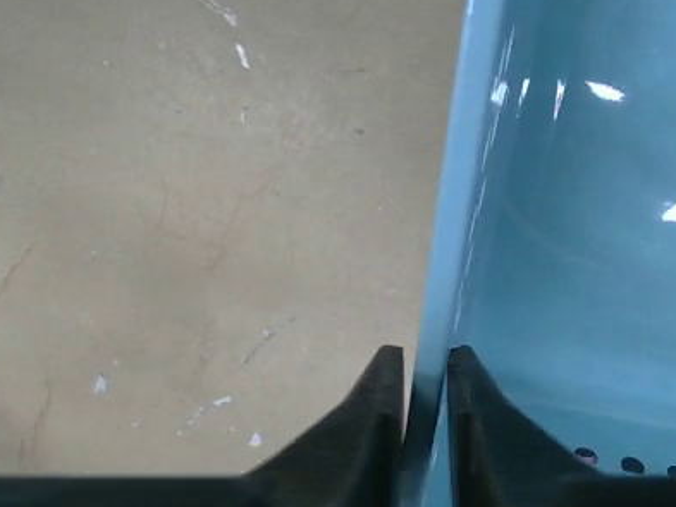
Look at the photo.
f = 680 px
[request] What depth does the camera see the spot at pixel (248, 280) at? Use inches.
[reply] 11.1 inches.
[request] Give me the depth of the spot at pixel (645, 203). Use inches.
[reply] 8.9 inches.
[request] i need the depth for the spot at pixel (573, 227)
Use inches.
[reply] 9.1 inches.
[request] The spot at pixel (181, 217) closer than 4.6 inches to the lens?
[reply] No.
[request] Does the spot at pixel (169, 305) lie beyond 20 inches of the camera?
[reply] No.
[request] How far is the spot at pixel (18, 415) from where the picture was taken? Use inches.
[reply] 12.4 inches.
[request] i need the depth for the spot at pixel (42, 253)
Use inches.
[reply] 11.8 inches.
